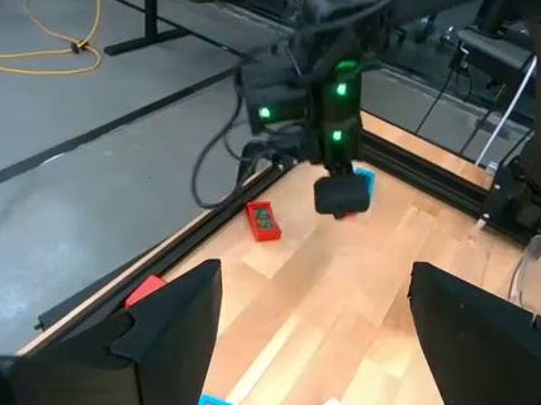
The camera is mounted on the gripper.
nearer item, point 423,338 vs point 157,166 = point 423,338
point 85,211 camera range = 166 centimetres
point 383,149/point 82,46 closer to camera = point 383,149
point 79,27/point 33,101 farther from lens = point 79,27
